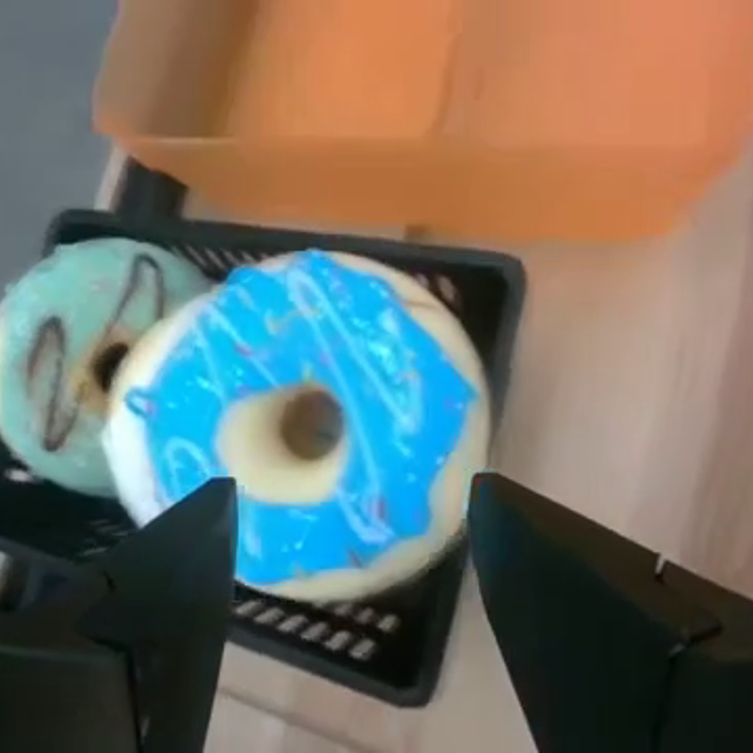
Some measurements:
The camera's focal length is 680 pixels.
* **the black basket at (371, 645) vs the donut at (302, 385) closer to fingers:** donut
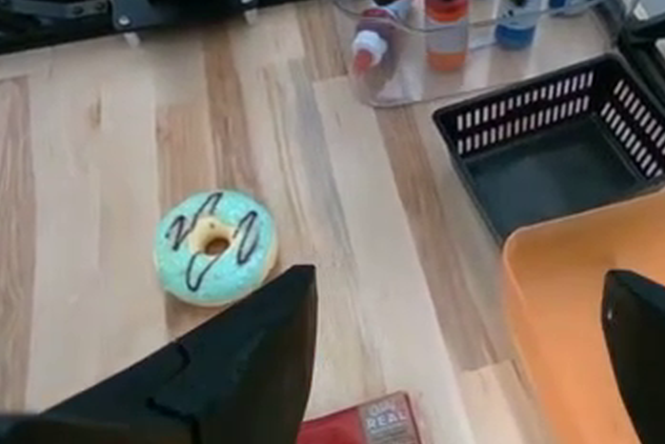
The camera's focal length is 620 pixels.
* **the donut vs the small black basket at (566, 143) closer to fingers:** donut
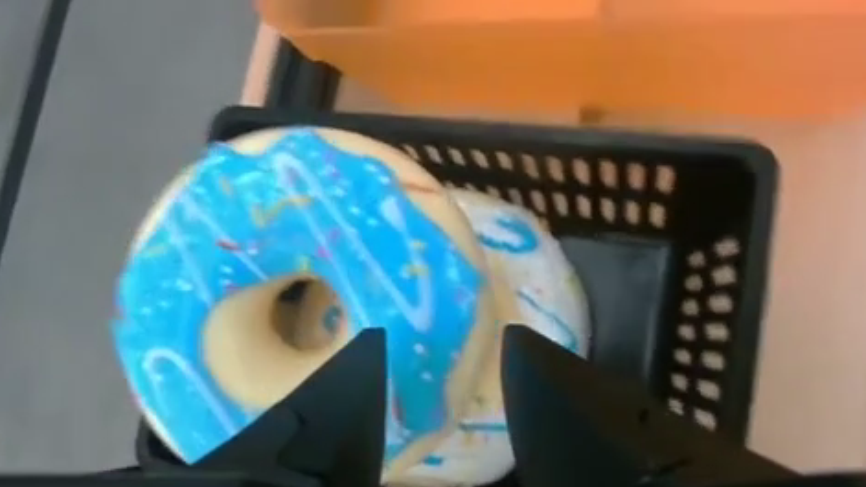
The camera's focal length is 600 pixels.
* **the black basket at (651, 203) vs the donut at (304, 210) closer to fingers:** donut
